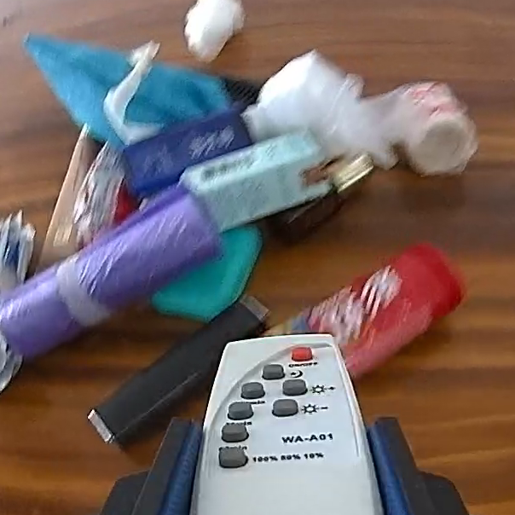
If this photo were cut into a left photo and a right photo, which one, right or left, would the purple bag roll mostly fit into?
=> left
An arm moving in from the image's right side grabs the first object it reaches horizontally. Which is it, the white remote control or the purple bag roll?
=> the white remote control
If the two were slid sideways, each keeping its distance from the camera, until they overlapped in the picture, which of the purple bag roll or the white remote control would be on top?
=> the white remote control
